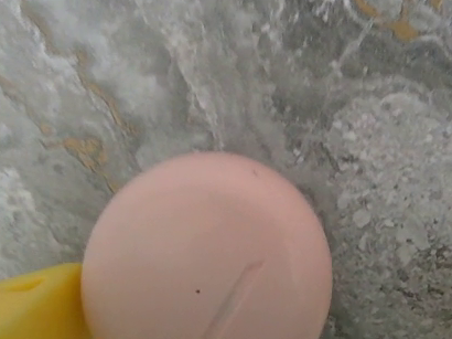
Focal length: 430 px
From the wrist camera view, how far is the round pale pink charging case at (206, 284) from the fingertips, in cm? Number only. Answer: 2.4
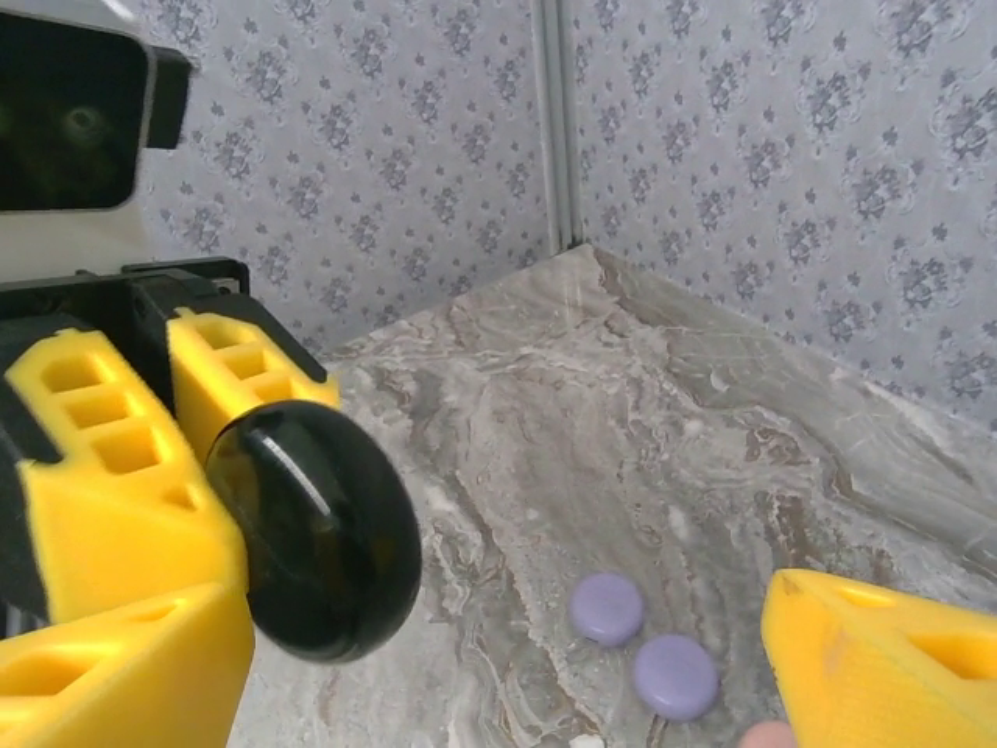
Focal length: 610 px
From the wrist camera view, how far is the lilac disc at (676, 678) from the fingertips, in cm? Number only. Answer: 31.8
